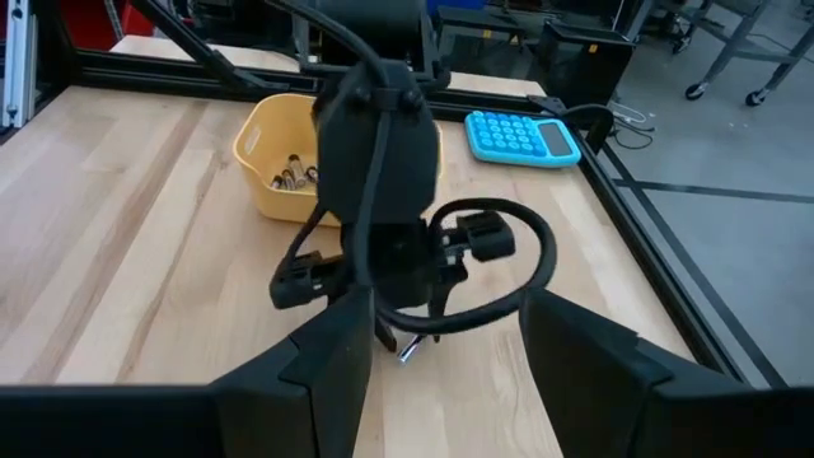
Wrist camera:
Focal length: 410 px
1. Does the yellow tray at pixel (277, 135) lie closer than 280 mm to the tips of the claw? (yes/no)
no
